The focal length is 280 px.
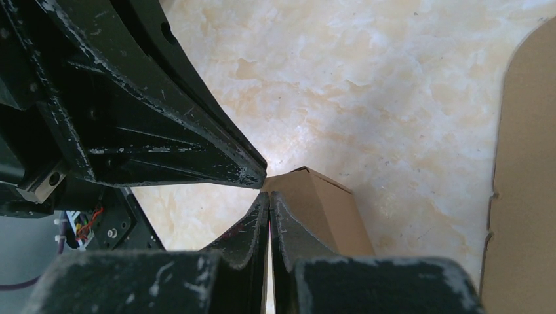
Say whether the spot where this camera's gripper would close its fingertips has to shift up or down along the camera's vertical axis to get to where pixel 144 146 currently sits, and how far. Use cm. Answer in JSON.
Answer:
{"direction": "up", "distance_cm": 2.6}

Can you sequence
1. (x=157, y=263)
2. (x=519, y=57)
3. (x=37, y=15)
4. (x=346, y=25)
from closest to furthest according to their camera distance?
(x=157, y=263) < (x=37, y=15) < (x=519, y=57) < (x=346, y=25)

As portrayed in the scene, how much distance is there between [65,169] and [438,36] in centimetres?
31.3

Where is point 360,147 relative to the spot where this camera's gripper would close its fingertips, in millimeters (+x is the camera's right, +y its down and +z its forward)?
(86, -32, 135)

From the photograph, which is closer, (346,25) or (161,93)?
(161,93)

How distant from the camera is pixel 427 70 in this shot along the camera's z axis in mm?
269

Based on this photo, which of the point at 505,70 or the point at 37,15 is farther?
the point at 505,70

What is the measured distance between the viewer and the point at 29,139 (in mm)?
109

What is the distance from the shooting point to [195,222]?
355mm

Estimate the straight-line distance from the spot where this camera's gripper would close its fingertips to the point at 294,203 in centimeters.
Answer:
1.4

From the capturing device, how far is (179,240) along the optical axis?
361mm

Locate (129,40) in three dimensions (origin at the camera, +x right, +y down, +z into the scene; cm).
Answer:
(-5.0, -4.0, 9.5)

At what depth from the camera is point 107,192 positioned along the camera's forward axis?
42.4cm

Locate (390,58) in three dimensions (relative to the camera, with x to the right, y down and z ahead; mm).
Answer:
(114, -102, 287)

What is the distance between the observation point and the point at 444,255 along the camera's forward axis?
23.6 cm

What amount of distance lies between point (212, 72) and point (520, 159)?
351 millimetres

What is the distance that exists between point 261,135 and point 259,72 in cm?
8.4

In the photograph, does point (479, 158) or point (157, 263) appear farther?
point (479, 158)

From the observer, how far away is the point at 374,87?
0.948 feet

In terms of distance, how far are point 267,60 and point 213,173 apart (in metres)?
0.250

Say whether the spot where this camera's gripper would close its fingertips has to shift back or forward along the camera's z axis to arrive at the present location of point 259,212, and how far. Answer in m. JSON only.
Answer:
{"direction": "back", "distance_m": 0.037}

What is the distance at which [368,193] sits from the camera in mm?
272

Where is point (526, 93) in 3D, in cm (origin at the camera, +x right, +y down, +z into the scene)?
(20.3, -5.4, 22.8)

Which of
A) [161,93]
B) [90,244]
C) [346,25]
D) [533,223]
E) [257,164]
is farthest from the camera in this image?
[90,244]

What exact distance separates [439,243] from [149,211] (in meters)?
0.354

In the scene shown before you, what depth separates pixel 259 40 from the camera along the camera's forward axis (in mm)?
366
